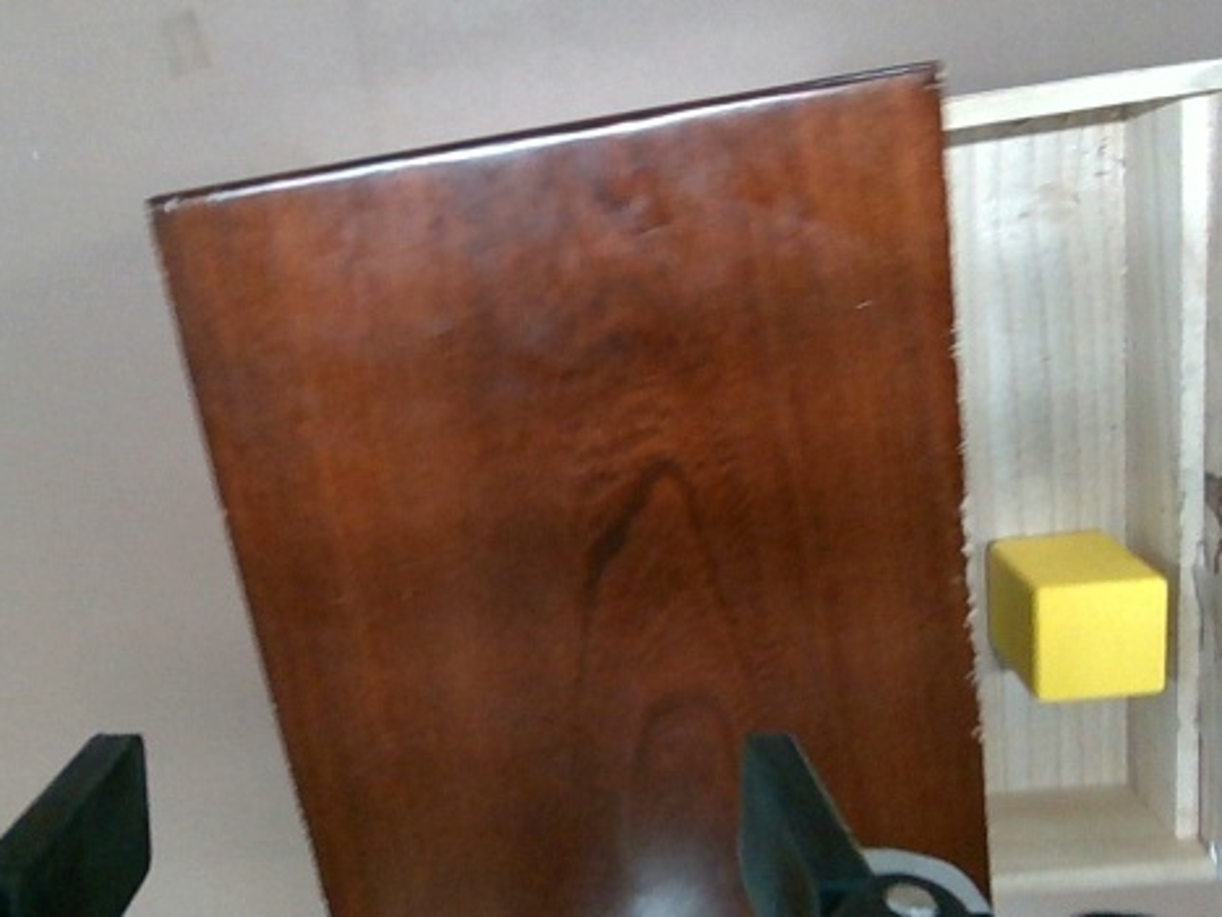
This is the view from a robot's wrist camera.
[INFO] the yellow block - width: 2.8 inches.
